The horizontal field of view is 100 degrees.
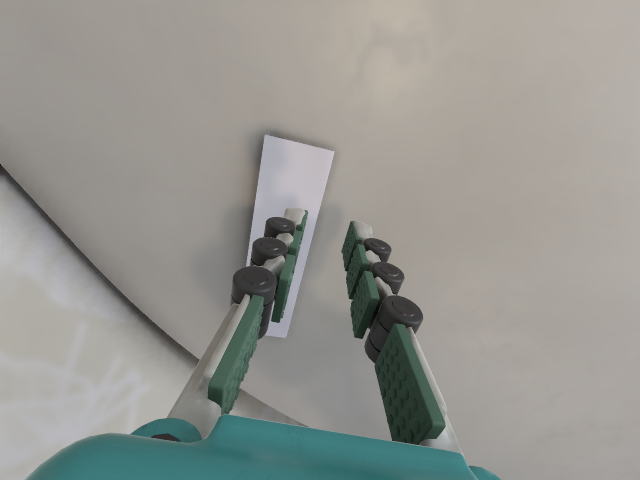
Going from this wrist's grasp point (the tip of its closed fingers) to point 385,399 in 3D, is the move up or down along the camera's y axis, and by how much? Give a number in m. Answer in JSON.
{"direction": "down", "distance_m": 0.047}

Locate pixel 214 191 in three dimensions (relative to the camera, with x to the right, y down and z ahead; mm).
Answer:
(-93, -43, 238)

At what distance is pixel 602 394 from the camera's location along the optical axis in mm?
349

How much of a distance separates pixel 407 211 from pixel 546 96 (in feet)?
0.41

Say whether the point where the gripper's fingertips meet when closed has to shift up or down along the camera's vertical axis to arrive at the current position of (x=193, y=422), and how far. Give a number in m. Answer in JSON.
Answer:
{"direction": "down", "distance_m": 0.035}

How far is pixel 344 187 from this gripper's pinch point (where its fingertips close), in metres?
0.10

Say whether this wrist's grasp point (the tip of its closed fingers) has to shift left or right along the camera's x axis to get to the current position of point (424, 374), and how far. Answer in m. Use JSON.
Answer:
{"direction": "right", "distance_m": 0.026}

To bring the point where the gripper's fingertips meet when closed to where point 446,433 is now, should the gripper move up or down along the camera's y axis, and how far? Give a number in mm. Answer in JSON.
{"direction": "down", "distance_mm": 44}

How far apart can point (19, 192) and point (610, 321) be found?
1.991 ft

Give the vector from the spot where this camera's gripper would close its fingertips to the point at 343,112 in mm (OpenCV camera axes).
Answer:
(15, -101, 57)

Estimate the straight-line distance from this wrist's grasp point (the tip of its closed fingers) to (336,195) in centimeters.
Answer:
9.8

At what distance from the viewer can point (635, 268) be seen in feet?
0.86

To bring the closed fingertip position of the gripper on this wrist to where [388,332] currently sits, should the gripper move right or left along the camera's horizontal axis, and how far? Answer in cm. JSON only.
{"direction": "right", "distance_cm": 2.1}

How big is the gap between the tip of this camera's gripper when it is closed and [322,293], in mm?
146

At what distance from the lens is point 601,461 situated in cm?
42.1

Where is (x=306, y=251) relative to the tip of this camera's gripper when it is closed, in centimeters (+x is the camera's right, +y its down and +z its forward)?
(-1.6, 0.8, 11.1)

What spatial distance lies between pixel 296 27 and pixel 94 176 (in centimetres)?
20.7

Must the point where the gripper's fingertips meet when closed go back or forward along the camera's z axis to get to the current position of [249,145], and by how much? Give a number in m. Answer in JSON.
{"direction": "forward", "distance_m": 0.070}

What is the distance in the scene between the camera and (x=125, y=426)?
0.26 m

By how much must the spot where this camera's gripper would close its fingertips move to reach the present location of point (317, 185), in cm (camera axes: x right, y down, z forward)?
(-0.5, -5.0, 8.1)
